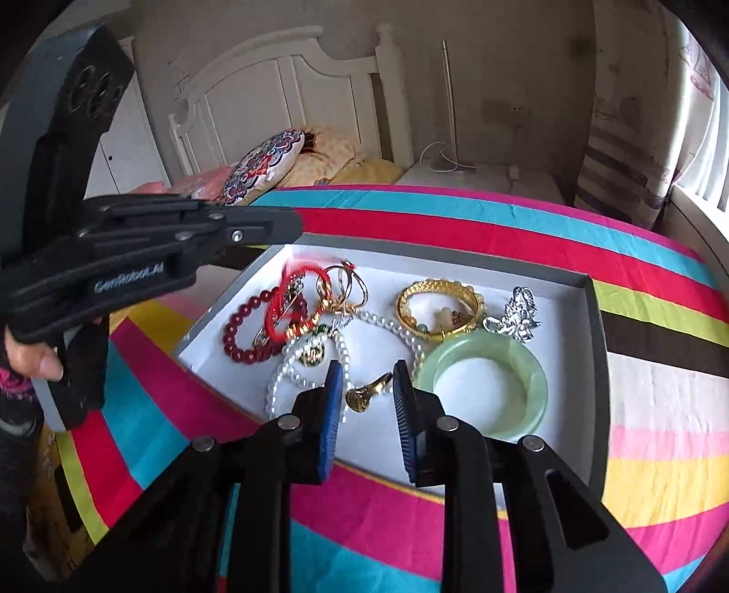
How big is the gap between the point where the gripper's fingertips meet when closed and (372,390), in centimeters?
4.1

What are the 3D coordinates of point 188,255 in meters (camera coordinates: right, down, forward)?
(-0.064, -0.017, 0.085)

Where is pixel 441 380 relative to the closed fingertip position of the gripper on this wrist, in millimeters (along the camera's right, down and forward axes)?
(45, 12, 38)

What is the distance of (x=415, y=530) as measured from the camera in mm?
107

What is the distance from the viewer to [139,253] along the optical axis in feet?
0.222

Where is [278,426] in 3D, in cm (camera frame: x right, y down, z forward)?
(-2.6, 3.6, 7.3)

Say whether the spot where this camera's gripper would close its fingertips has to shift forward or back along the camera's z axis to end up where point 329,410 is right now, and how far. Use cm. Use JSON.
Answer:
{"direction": "back", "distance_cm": 4.4}

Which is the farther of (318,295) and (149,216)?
(318,295)

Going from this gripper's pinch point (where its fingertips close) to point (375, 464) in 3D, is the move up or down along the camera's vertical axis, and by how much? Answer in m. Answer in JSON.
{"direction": "down", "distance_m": 0.054}

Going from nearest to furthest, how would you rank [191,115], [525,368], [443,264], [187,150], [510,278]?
[525,368], [510,278], [443,264], [191,115], [187,150]

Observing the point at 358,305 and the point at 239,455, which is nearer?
the point at 239,455

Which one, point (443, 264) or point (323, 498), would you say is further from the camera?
point (443, 264)

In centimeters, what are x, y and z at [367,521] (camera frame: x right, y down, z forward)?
(0.0, 11.6, 11.5)

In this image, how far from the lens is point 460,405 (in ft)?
0.505

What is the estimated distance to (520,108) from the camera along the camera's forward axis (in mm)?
672

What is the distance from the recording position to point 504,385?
6.10 inches

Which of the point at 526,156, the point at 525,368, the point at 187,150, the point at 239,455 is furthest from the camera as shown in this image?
the point at 187,150

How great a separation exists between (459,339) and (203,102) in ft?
5.715

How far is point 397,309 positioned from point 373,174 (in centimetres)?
80.7

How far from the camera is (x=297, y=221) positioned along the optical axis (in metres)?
0.142

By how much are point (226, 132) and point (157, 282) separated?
158.4 centimetres

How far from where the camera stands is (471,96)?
723 millimetres

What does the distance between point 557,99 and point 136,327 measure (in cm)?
120.1

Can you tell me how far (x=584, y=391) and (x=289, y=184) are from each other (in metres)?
0.908

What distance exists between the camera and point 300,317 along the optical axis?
216 millimetres

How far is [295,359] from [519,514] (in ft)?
0.566

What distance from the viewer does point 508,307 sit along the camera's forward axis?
175 mm
